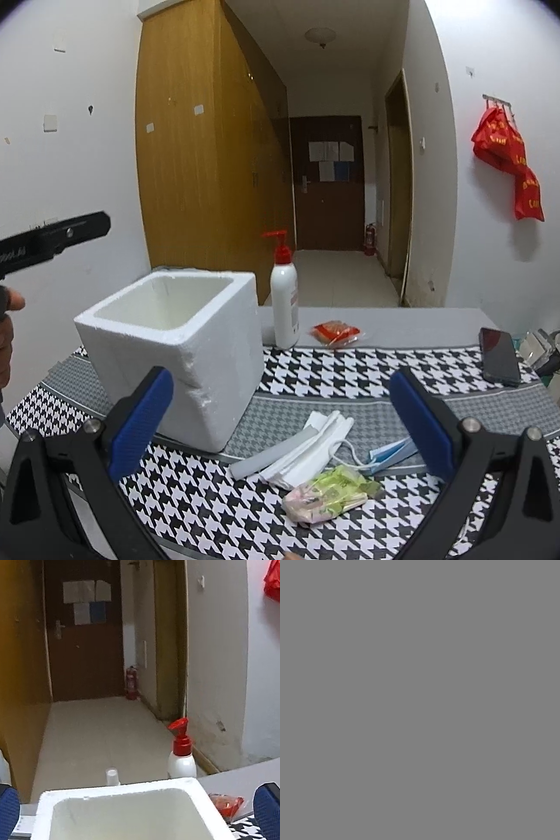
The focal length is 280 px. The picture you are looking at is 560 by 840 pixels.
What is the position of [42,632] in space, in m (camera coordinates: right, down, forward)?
(-1.201, -0.833, 3.282)

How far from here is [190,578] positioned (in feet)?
6.360

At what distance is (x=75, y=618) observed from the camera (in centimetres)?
364.9

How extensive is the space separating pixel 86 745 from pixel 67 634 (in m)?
1.784

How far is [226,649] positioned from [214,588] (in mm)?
400

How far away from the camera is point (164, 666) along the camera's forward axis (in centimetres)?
293.4

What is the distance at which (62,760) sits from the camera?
89.45 inches

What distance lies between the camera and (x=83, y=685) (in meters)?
3.908

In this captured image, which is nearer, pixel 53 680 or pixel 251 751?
pixel 251 751

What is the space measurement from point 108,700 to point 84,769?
1859 millimetres

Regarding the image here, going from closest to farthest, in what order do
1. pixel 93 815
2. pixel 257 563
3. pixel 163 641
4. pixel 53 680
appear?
pixel 93 815 → pixel 257 563 → pixel 163 641 → pixel 53 680

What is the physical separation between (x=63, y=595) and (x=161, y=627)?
157.8 cm

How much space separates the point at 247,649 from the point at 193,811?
1.291 metres

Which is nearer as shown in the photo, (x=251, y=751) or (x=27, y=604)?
(x=251, y=751)

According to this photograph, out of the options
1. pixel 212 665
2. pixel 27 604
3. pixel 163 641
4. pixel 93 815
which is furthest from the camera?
pixel 163 641

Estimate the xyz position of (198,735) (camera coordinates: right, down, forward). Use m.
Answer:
(0.447, 0.273, 2.134)

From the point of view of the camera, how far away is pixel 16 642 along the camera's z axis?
71.12 inches

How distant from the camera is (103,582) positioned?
11.812 ft

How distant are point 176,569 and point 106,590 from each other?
1432 millimetres

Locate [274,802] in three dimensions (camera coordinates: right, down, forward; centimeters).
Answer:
(4.9, 3.7, 9.1)

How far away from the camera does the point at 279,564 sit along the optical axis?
1222 mm

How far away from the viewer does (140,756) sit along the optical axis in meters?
2.319
